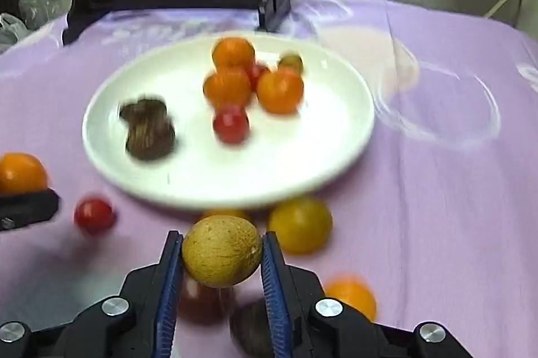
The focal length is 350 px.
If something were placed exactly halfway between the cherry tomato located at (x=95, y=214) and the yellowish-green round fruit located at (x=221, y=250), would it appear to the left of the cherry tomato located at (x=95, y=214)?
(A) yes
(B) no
B
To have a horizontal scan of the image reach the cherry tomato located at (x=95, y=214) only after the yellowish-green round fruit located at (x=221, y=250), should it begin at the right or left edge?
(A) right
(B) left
A
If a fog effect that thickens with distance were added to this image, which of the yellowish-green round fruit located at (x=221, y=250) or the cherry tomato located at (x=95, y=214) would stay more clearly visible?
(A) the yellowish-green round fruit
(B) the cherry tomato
A
